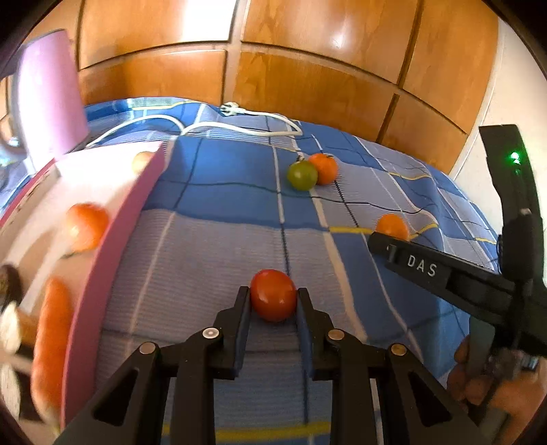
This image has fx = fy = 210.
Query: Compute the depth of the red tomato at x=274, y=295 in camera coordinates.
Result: Around 11.0 cm
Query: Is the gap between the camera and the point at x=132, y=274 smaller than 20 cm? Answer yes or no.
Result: Yes
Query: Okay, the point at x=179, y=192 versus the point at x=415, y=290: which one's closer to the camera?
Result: The point at x=415, y=290
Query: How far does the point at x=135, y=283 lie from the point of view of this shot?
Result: Around 11.4 cm
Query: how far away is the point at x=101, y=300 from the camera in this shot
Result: Around 9.1 cm
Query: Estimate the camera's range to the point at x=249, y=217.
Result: Around 18.1 cm
